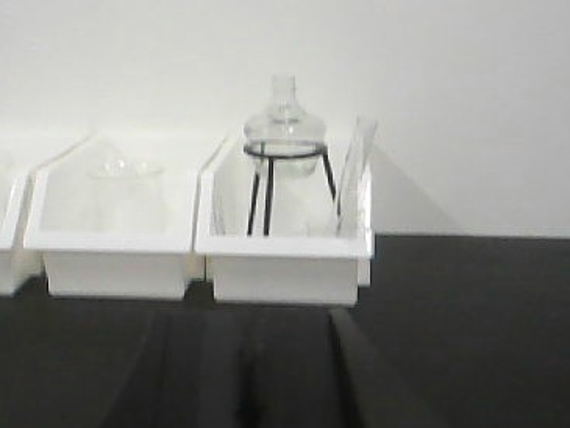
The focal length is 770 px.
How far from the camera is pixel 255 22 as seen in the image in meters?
0.837

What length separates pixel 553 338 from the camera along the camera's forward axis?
633mm

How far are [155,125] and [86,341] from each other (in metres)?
0.327

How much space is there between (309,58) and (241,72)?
3.08 inches

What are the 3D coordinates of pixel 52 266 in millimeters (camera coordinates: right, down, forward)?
(-212, 48, 702)

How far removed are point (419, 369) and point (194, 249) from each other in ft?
0.711

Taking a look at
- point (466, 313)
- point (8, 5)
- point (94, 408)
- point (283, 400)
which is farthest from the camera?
point (8, 5)

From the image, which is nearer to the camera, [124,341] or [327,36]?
[124,341]

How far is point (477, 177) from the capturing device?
2.848 feet

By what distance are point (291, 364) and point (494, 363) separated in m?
0.524

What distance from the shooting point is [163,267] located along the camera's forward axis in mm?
694

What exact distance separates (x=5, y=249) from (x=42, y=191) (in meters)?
0.061

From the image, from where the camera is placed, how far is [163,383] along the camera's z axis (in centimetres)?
9.6

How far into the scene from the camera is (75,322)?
0.656 m

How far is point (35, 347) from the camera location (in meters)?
0.612

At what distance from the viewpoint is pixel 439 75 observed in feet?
2.754

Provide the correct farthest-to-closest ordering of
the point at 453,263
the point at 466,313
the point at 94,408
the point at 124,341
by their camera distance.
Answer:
the point at 453,263 → the point at 466,313 → the point at 124,341 → the point at 94,408

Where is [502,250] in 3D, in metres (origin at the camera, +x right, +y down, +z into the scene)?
(0.227, 0.038, 0.829)

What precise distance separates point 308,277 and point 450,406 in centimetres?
18.8

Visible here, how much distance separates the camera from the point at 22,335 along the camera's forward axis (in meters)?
0.636

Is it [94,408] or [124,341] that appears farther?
[124,341]

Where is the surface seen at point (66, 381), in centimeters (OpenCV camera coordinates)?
(-15.8, 12.1, 56.1)

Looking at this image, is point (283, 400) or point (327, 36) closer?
point (283, 400)
